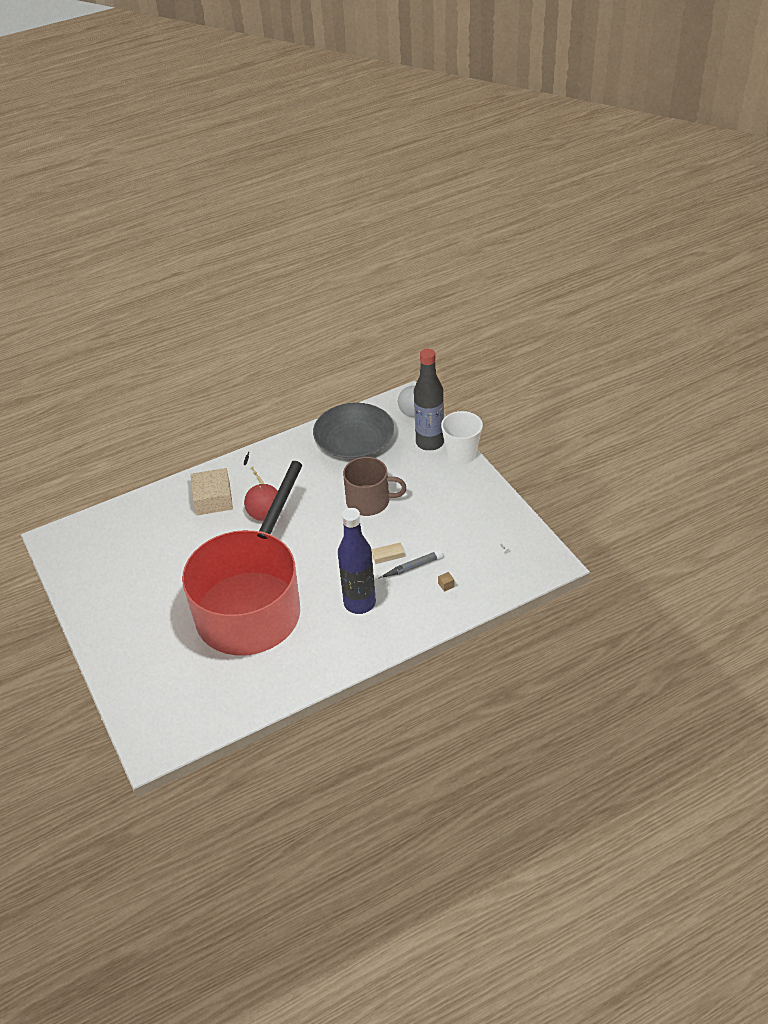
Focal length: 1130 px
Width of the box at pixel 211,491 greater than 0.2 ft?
yes
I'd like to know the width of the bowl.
Side to side, the width of the bowl is about 0.6 ft.
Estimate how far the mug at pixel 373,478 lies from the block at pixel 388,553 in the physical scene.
The mug at pixel 373,478 lies at a distance from the block at pixel 388,553 of about 0.7 ft.
